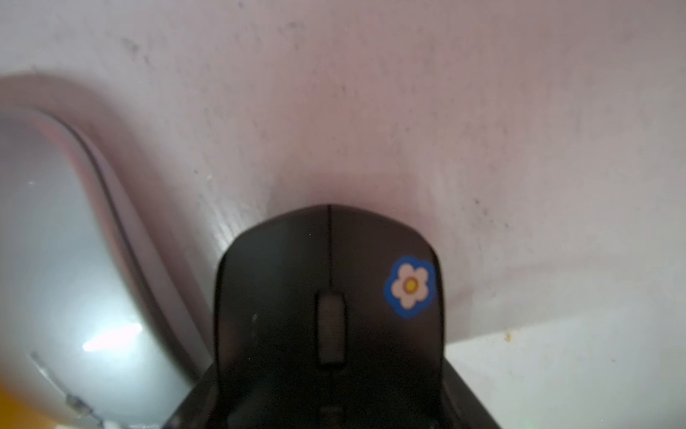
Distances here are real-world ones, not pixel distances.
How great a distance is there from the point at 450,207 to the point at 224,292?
0.065 m

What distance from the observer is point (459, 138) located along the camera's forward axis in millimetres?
74

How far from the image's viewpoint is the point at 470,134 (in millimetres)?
74

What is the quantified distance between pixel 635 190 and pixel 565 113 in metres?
0.033

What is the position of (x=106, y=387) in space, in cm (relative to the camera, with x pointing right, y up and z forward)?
(-6.6, -4.5, 7.8)

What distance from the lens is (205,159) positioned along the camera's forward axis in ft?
0.240

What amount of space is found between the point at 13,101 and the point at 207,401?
8.3 centimetres

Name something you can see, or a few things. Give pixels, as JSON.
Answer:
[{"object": "black flower-stickered mouse", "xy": [326, 288]}]

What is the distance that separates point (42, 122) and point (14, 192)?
17 millimetres

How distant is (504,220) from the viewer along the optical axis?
8.6 cm

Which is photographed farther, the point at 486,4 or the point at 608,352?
the point at 608,352

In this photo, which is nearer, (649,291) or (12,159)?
(12,159)

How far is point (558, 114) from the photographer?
0.072 metres

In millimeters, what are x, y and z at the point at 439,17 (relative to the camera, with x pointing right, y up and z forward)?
(21, 41, 62)

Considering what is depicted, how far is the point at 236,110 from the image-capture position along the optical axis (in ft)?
0.225

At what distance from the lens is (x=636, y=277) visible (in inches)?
3.77

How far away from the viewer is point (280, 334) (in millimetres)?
67

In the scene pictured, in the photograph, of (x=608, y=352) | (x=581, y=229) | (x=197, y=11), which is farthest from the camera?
(x=608, y=352)
